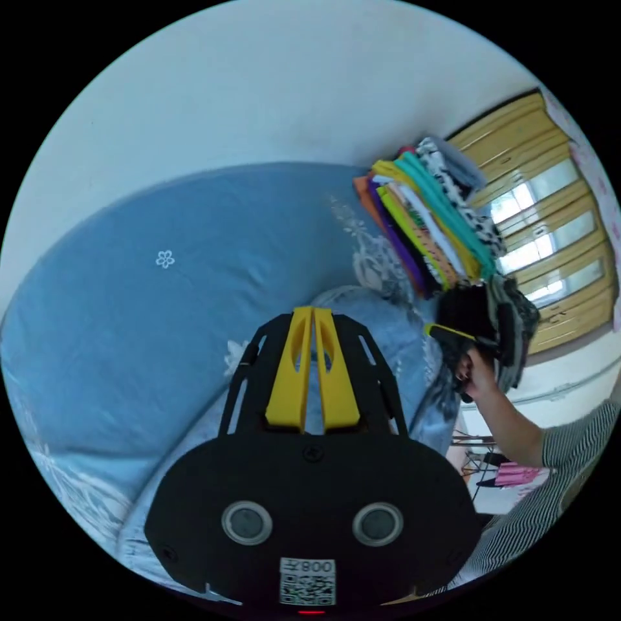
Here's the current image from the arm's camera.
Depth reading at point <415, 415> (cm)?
Approximately 26 cm
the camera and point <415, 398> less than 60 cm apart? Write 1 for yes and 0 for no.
1
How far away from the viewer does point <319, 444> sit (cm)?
Approximately 5 cm
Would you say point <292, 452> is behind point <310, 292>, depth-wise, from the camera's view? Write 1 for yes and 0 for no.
0
